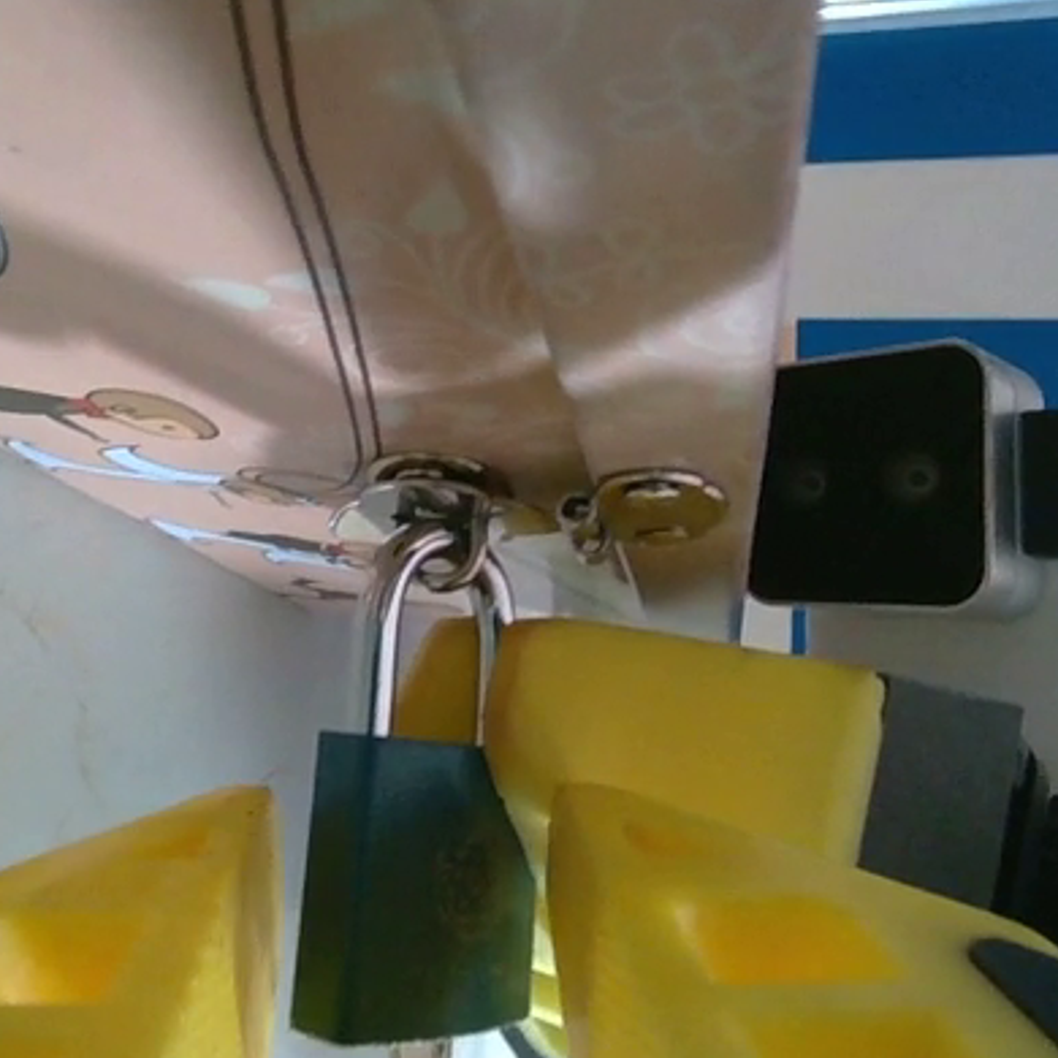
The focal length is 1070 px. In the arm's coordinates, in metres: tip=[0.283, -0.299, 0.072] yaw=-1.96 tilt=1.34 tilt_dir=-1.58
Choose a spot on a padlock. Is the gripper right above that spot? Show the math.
Padlock: at (421, 891)
Where the gripper would land: (412, 837)
Error right in the picture: about -0.003 m
Error up in the picture: about -0.004 m
Picture right, in the arm's axes = (cos(yaw), sin(yaw)) = (cos(-1.96), sin(-1.96)) = (-0.379, -0.925)
Picture up, in the arm's axes = (-sin(yaw), cos(yaw)) = (0.925, -0.379)
Move = error right * picture right + error up * picture up = -0.003 * (-0.379, -0.925) + (-0.004) * (0.925, -0.379) = (-0.003, 0.004) m
Target = tip + move = (0.283, -0.299) + (-0.003, 0.004) = (0.280, -0.295) m
Length of the move = sqrt((-0.003)^2 + 0.004^2) = 0.005 m
Lined up (within 0.02 m)? 0.005 < 0.02, so yes
